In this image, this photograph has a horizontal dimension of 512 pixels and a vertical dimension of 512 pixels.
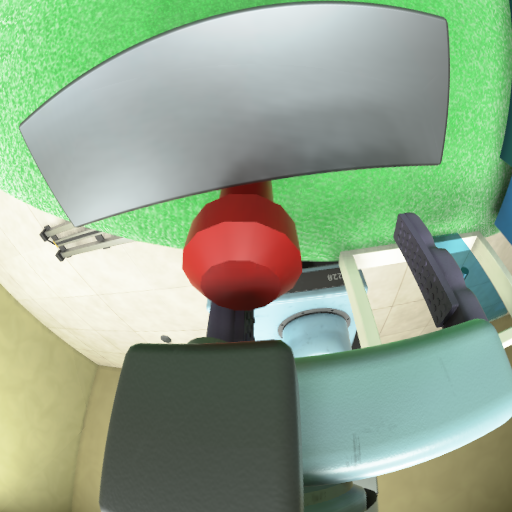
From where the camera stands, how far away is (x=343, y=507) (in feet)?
0.09

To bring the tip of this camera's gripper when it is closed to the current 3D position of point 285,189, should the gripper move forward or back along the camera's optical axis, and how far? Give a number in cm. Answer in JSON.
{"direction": "forward", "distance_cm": 12.2}

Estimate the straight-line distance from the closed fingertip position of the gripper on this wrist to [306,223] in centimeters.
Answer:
16.6

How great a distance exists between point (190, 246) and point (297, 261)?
26 mm

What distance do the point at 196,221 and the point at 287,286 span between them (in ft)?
0.10

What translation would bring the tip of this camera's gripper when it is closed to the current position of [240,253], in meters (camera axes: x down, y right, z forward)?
(0.005, -0.002, -0.066)

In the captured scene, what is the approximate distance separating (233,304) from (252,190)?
36 millimetres

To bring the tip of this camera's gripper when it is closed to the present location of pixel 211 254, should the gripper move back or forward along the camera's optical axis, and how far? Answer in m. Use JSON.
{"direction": "back", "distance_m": 0.065}

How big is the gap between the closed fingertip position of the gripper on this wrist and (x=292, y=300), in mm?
349

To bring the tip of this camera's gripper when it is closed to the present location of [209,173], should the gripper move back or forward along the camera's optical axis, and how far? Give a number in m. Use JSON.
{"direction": "back", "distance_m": 0.052}

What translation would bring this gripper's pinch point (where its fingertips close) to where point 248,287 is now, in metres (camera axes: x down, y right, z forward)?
(0.013, -0.001, -0.060)

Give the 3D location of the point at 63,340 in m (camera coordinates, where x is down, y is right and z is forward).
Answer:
(1.232, -2.806, 2.634)

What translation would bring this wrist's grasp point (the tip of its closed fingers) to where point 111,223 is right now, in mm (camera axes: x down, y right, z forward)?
(-35, -181, 150)

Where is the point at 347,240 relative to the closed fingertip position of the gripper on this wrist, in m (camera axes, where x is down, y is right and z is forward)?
(-0.014, 0.114, 0.169)

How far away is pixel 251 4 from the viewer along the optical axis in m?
0.12

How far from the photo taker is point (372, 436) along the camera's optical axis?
3.6 cm

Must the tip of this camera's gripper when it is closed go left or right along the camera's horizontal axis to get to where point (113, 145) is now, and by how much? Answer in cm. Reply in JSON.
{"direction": "left", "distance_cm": 4.1}

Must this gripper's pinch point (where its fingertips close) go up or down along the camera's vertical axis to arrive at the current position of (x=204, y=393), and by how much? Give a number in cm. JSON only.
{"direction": "down", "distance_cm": 2.6}

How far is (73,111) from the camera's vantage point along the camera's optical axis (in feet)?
0.16

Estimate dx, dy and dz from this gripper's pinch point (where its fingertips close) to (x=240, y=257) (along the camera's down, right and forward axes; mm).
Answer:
(6, -2, -66)
